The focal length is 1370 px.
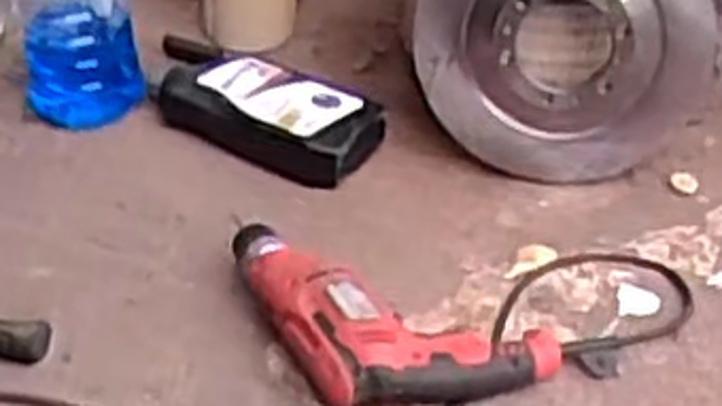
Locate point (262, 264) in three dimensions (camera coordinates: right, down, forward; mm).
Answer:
(-84, 52, 1185)

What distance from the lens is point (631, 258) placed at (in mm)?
1278

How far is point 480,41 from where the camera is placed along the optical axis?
132.9 cm

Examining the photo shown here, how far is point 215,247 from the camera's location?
1.259 m

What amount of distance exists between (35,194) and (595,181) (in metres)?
0.546

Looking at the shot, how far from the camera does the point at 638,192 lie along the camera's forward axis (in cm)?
135.5

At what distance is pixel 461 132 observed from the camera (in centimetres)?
136.1

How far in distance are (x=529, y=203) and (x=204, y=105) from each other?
33.9cm

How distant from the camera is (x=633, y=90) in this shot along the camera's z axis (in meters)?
1.331

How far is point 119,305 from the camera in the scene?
1166mm

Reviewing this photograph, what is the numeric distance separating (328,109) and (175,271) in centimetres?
24.4

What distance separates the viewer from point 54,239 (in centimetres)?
126.1

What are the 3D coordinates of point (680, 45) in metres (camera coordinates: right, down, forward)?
(0.318, -0.156, 1.340)

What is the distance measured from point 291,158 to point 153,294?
0.231 metres

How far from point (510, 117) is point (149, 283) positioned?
0.391 m

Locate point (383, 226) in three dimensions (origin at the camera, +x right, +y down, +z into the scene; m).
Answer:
(0.021, 0.022, 1.294)

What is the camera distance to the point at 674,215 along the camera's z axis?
1331 millimetres
